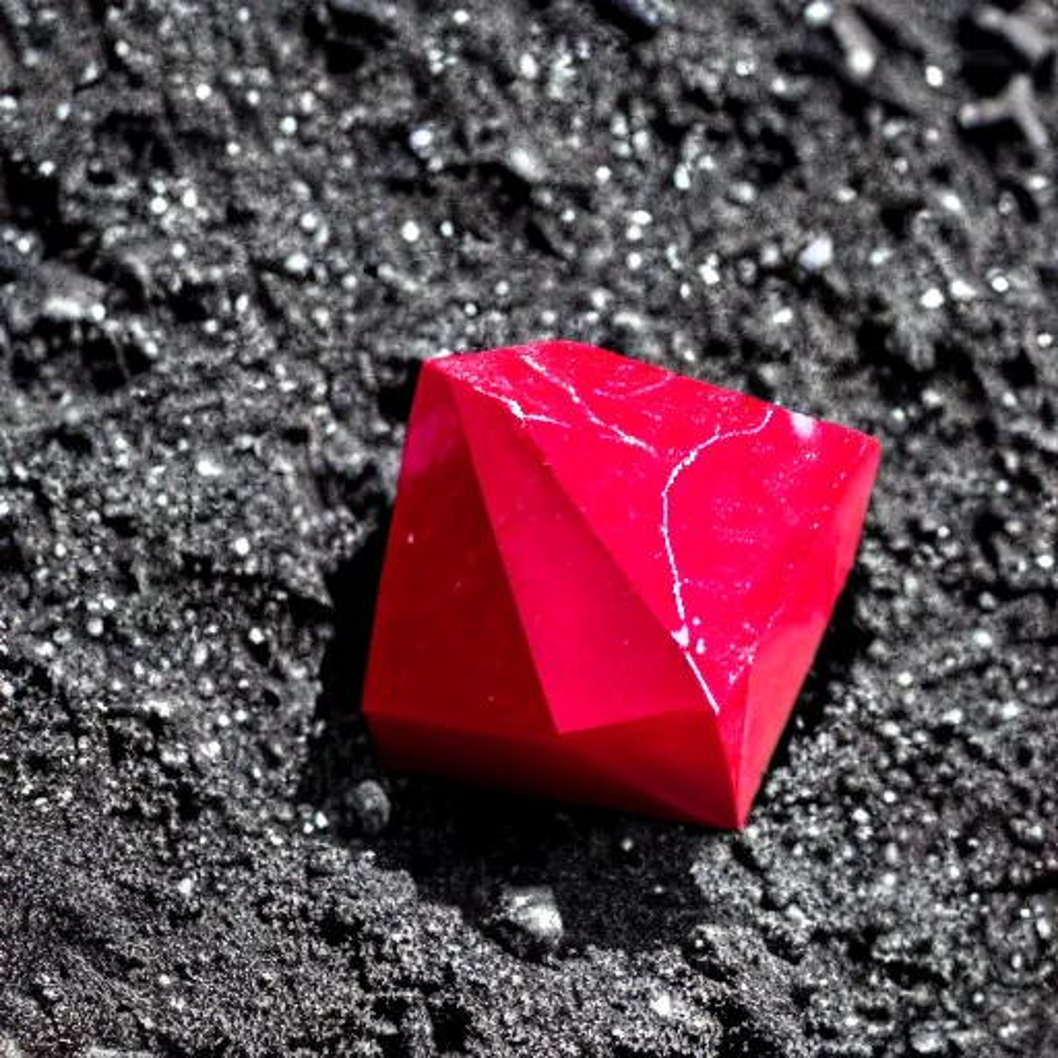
Give me the range from the camera to point (x=534, y=315). (Unit: m) Answer: 0.162 meters
In the actual world, the red gemstone at pixel (x=608, y=577) is how far from point (x=534, y=315)? (Unit: m) Answer: 0.025 meters
What's the depth of the red gemstone in this frame? (Unit: m) Answer: 0.143 meters
how about point (x=370, y=127), is it farther than 0.09 meters from the camera
Yes or no? Answer: yes
Distance of point (x=447, y=775) from the lens? (Unit: m) Answer: 0.152 meters
Distance of point (x=695, y=899) from camera < 0.3 meters? Yes or no? Answer: yes
Now find how far point (x=695, y=899) is from point (x=447, y=775). (Unit: m) Answer: 0.016 meters
